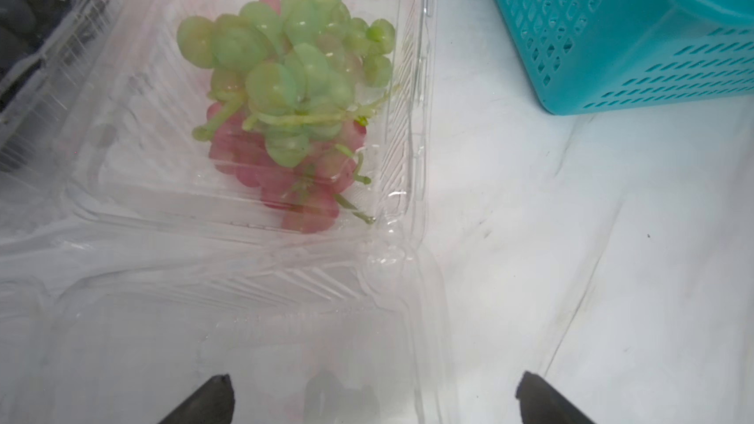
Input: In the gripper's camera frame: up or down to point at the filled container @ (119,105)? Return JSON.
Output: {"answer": "up"}
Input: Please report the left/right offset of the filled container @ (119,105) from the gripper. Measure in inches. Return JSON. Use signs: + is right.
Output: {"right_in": -5.9}
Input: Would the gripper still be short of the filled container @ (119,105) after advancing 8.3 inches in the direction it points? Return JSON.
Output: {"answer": false}
